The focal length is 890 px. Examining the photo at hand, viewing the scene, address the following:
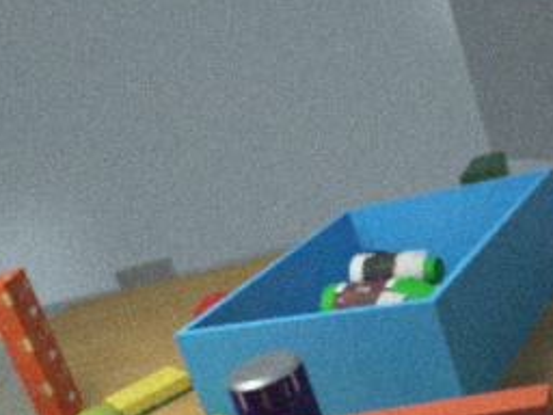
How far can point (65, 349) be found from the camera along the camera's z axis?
1.525m

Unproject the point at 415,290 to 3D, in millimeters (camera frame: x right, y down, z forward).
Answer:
(143, 85, 899)

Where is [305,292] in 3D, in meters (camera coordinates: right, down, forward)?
(0.037, 0.107, 1.108)

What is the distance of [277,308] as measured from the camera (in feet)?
3.464

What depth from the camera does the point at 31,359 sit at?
1.066 metres

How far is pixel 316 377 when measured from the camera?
84.0 centimetres

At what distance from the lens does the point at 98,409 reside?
96.0cm

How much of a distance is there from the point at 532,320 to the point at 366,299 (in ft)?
0.593

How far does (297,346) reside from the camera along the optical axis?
840 millimetres

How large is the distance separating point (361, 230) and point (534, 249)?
1.016ft

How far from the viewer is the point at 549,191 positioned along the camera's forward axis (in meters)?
1.038

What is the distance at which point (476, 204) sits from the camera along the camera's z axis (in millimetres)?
1125
